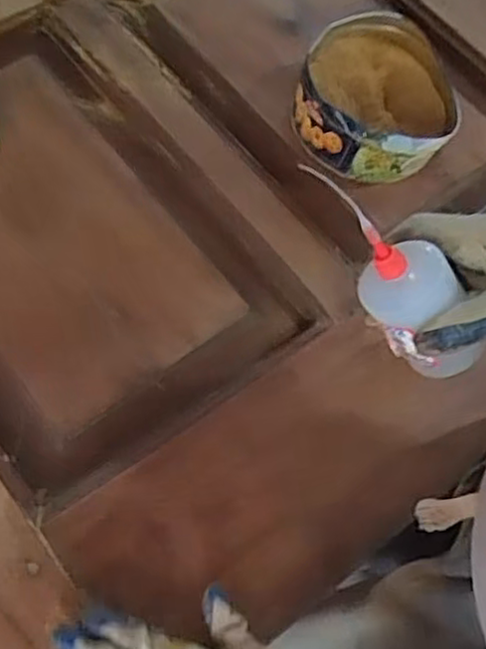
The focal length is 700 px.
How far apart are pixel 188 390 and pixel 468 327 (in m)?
0.24

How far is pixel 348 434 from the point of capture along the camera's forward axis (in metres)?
0.57

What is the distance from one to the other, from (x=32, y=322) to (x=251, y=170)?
259mm

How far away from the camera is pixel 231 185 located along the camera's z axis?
2.224ft

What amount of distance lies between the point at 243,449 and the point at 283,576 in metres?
0.10

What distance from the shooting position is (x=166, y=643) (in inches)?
17.89

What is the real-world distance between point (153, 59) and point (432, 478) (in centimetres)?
48.6

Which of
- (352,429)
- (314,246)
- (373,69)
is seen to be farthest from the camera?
(373,69)

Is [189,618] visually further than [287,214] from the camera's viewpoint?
No

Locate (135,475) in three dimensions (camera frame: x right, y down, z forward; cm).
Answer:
(-8.4, 11.7, 52.9)

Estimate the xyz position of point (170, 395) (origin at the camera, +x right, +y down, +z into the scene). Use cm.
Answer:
(-6.1, 5.9, 57.1)

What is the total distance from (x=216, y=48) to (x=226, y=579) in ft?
1.74

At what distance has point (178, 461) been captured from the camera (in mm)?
539

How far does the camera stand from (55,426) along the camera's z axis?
1.794 feet

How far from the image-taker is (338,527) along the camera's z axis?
539 mm

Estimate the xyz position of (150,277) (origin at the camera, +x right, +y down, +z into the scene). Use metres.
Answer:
(-0.082, -0.040, 0.613)

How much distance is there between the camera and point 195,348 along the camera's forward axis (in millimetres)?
595

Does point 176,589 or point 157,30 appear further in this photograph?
point 157,30

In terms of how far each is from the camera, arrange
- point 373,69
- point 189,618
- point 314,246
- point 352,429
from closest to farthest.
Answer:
point 189,618
point 352,429
point 314,246
point 373,69

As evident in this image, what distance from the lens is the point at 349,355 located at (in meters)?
0.60

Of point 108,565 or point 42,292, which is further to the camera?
point 42,292

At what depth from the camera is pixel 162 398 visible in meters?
0.57

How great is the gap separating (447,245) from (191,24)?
44.3 centimetres
